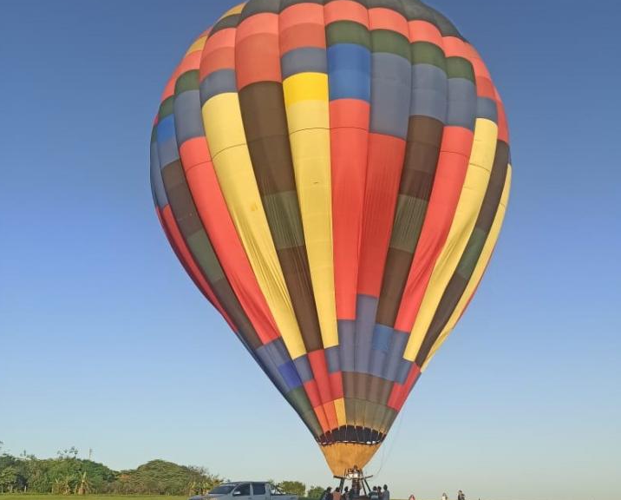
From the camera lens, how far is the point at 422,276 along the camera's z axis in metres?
27.7

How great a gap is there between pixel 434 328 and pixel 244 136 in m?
10.4

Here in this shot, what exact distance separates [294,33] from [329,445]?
50.6 ft

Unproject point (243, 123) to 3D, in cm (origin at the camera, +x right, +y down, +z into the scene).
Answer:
(-253, -476, 2773)

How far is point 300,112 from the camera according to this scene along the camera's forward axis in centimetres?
2694

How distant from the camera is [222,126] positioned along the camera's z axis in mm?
27934

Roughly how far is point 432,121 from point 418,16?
541 centimetres

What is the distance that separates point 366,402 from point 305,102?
1099 centimetres

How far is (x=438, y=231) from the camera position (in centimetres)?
2791

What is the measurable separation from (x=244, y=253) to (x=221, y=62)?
7.72 meters

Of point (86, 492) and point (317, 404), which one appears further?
point (86, 492)

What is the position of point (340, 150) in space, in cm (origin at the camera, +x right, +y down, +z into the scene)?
(109, -361, 2674)

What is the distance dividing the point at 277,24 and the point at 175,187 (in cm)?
765

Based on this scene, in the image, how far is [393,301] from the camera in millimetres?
27208

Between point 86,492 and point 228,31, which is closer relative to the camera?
point 228,31

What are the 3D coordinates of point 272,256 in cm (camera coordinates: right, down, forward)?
(-140, 24, 2728)

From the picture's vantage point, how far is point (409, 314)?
2739cm

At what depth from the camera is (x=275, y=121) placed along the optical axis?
27.2 meters

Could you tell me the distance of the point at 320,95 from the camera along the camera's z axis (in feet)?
89.1

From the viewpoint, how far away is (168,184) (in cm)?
3017

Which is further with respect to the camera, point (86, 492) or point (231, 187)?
point (86, 492)
